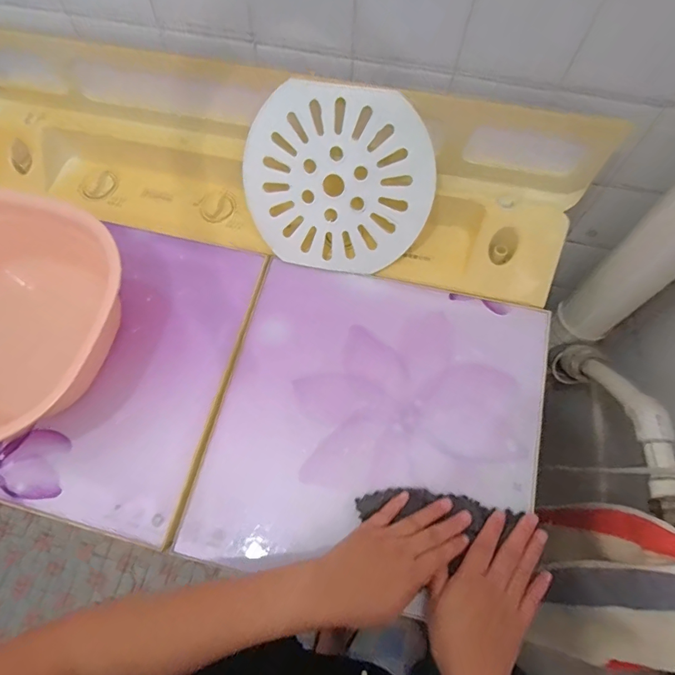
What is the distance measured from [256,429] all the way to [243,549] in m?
0.125

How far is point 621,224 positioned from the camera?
0.615 m

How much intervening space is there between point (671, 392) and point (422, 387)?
1.187ft

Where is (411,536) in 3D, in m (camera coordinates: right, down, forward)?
(0.073, 0.196, 0.435)

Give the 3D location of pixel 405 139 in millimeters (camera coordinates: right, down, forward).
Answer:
(76, -220, 491)

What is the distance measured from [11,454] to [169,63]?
49.6cm

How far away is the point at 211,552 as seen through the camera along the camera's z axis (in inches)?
18.33

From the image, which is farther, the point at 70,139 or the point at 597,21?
the point at 70,139

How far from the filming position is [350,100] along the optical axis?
1.561ft

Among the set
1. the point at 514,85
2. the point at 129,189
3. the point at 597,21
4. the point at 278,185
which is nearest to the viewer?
the point at 597,21

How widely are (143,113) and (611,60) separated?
0.548 meters

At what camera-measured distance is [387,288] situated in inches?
22.29

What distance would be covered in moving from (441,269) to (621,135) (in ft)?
0.760

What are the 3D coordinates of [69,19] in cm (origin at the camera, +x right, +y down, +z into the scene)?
(-30.3, -36.0, 50.0)

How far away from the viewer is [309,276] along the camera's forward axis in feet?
1.879

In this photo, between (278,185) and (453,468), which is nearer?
(453,468)

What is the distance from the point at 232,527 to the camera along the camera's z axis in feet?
1.555

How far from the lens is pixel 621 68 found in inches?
17.13

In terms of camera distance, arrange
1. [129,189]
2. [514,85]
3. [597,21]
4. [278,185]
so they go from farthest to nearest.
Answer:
[129,189] → [278,185] → [514,85] → [597,21]

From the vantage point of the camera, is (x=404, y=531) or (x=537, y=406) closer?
(x=404, y=531)

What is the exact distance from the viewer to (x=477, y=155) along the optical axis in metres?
0.520

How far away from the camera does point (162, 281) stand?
1.912 feet

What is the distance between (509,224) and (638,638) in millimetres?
446
